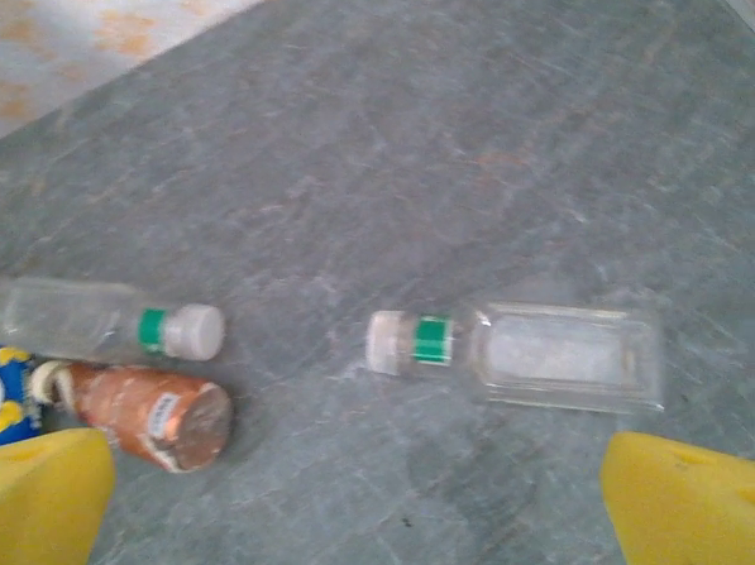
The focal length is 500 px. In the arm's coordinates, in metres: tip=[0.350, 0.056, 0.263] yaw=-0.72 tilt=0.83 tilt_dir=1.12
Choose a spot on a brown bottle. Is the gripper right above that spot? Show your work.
Brown bottle: pixel (166, 417)
Where the gripper would land: (462, 442)
Gap right in the image: about -0.173 m
Gap up in the image: about 0.014 m
Image right, in the arm's axes = (cos(yaw), sin(yaw)) = (cos(-0.72), sin(-0.72)) = (0.752, -0.659)
Image up, in the arm's axes = (-sin(yaw), cos(yaw)) = (0.659, 0.752)
Move = gap right * image right + gap up * image up = -0.173 * (0.752, -0.659) + 0.014 * (0.659, 0.752) = (-0.121, 0.125) m
Goal = tip + move = (0.350, 0.056) + (-0.121, 0.125) = (0.229, 0.181) m
Length of the move = sqrt((-0.121)^2 + 0.125^2) = 0.174 m
Lined up (within 0.02 m)? 0.174 >= 0.02, so no
